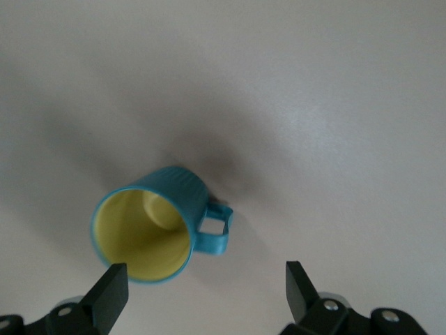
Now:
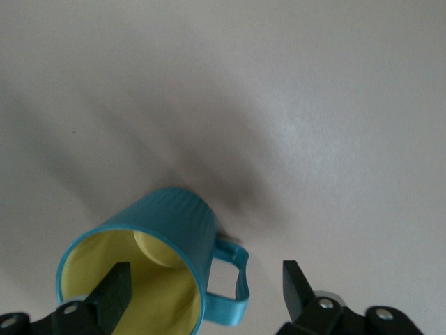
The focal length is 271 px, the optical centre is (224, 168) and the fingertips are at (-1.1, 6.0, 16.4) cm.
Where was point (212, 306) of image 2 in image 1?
[200, 241]
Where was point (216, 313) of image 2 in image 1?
[204, 245]
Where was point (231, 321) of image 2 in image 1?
[216, 250]
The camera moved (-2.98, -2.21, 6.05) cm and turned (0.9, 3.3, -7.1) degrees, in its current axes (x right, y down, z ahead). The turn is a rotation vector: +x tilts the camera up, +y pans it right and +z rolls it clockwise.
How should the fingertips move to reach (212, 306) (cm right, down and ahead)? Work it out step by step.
Same point in image 1: (200, 241)
Lens distortion: small
Corrected for the turn = (200, 241) rotated by (-0.9, -3.3, 7.1) degrees = (175, 242)
Shift in y = 242 - 306 = -64 px
Pixels from centre = 242 - 168 = 74 px
Depth = (focal length × move down - pixels from centre × move ahead) / shift = (271 × (-2.21) - 74 × 6.05) / (-64) = (-598.91 - 447.7) / (-64) = -1046.61 / (-64) = 16.4 cm
Right of the camera = (x - centre x) × depth / focal length = (212 - 224) × 16.4 / 271 = -0.7 cm
Down from the camera = (y - centre y) × depth / focal length = (306 - 168) × 16.4 / 271 = 8.4 cm
From the fingertips = (right, down, depth) - fingertips = (-0.7, 8.4, 16.4) - (-1.1, 6.0, 16.4) = (0.4, 2.4, 0.0) cm
Between the fingers? no
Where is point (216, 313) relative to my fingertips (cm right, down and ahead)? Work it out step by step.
Same point in image 1: (204, 245)
Lens distortion: small
Corrected for the turn = (204, 245) rotated by (-0.9, -3.3, 7.1) degrees = (178, 246)
Shift in y = 246 - 313 = -67 px
Pixels from centre = 246 - 168 = 78 px
Depth = (focal length × move down - pixels from centre × move ahead) / shift = (271 × (-2.21) - 78 × 6.05) / (-67) = (-598.91 - 471.9) / (-67) = -1070.81 / (-67) = 16.0 cm
Right of the camera = (x - centre x) × depth / focal length = (216 - 224) × 16.0 / 271 = -0.5 cm
Down from the camera = (y - centre y) × depth / focal length = (313 - 168) × 16.0 / 271 = 8.6 cm
From the fingertips = (right, down, depth) - fingertips = (-0.5, 8.6, 16.0) - (-1.1, 6.0, 16.4) = (0.6, 2.6, -0.4) cm
Between the fingers? no
